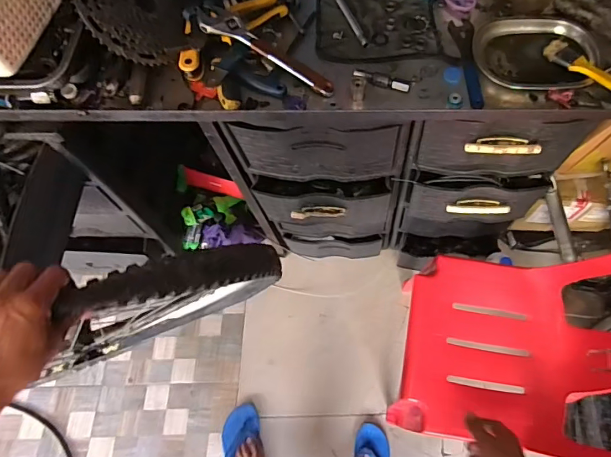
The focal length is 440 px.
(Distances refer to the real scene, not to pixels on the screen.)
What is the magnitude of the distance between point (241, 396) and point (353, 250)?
53.6 cm

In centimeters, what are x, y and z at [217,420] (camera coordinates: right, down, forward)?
(-23.4, 54.4, 137.8)

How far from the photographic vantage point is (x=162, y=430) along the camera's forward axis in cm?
138.7

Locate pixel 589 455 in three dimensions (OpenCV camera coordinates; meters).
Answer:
(0.531, 0.423, 0.783)

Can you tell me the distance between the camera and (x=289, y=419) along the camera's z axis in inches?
54.20

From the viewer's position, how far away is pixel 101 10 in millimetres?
671

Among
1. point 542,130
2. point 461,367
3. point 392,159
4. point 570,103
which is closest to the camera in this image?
point 570,103

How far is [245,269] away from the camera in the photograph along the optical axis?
67.7cm

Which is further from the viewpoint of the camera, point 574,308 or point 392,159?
point 574,308

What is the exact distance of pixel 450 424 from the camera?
90.8 centimetres

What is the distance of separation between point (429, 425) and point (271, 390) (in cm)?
60.1

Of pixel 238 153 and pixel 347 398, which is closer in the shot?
pixel 238 153

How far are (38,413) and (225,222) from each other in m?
0.743

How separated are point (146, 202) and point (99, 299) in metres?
0.760

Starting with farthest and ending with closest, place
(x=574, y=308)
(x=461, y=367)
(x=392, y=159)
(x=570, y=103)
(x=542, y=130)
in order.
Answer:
(x=574, y=308) > (x=461, y=367) > (x=392, y=159) > (x=542, y=130) > (x=570, y=103)

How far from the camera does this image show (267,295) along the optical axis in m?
1.451

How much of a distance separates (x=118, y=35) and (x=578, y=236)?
1.469 meters

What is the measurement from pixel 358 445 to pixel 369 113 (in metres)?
0.982

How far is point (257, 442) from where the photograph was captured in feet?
4.274

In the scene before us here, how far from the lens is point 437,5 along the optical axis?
751mm

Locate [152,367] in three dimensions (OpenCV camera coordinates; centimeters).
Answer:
(-43.2, 40.3, 144.4)

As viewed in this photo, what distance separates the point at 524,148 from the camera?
745mm

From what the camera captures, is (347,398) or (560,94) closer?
(560,94)
